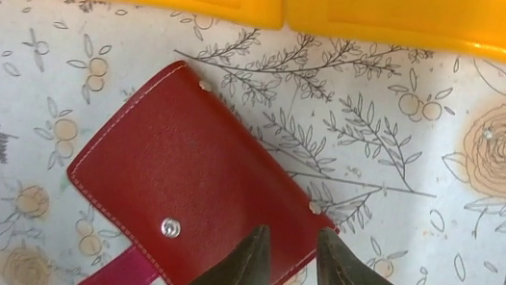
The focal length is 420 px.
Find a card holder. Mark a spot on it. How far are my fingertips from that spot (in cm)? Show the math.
Where the fingertips would meet: at (292, 237), depth ≈ 14.9 cm
Card holder: at (172, 170), depth ≈ 18.3 cm
Ahead = object depth − fingertip depth = 18.3 − 14.9 = 3.4 cm
Right of the fingertips ≈ -5.3 cm
Down from the fingertips ≈ -2.5 cm
Distance = √(ahead² + right² + down²) = √(3.4² + (-5.3)² + (-2.5)²) = 6.8 cm
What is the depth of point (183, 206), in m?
0.184
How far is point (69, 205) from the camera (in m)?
0.215
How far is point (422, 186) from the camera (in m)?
0.189
